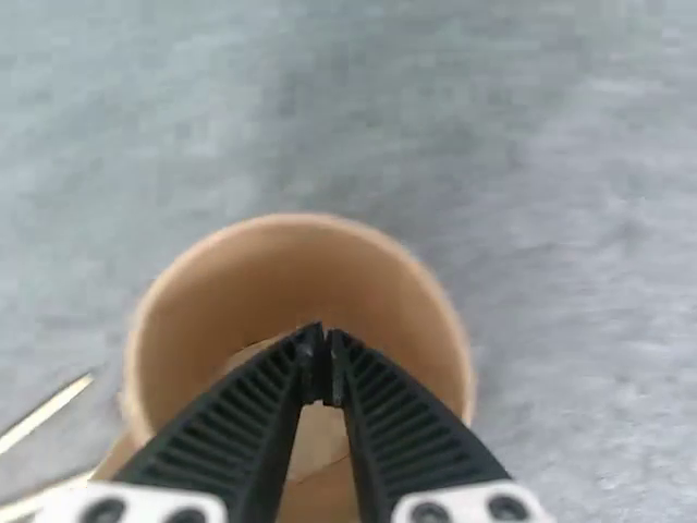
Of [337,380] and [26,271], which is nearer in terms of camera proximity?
[337,380]

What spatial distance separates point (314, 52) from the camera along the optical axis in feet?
0.565

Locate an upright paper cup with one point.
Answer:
[219,283]

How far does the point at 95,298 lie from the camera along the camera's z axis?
198 mm

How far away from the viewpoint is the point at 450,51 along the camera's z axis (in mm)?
170

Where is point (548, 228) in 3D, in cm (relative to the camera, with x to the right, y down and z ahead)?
(7.1, -1.3, 18.4)

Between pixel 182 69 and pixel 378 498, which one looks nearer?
pixel 378 498

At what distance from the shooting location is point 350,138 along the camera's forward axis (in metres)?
0.179

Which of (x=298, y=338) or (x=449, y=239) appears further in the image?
(x=449, y=239)

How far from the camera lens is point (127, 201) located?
18.8 centimetres

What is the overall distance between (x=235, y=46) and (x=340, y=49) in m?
0.037

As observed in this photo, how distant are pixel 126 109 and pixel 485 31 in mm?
130

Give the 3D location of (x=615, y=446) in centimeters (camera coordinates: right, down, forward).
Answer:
(10.7, 7.7, 20.6)

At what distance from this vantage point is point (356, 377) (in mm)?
110

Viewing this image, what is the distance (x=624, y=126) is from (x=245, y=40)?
137 mm

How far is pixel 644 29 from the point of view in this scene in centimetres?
16.6

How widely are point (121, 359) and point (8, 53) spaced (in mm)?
122

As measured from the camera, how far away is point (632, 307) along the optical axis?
0.625ft
